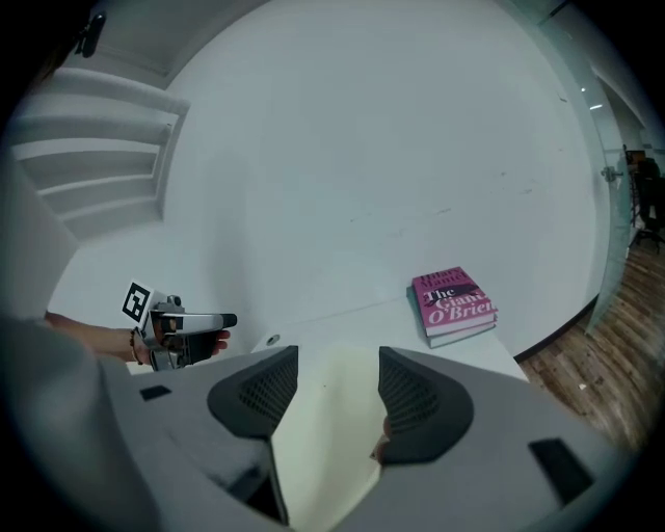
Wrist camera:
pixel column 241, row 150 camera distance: 45.0 centimeters
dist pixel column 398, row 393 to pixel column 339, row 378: 31.5 centimeters
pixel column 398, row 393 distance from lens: 7.7 centimeters
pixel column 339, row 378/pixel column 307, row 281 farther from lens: pixel column 307, row 281
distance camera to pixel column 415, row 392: 6.3 centimeters
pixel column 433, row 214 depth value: 41.8 centimeters
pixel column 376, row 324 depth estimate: 45.5 centimeters
